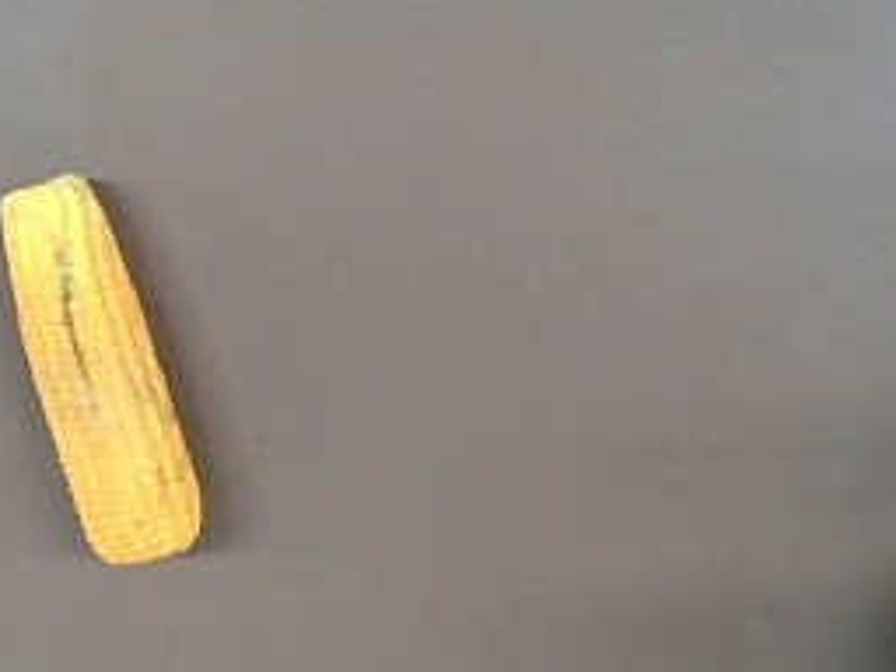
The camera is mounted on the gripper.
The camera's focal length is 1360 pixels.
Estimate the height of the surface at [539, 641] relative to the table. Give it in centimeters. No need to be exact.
0cm

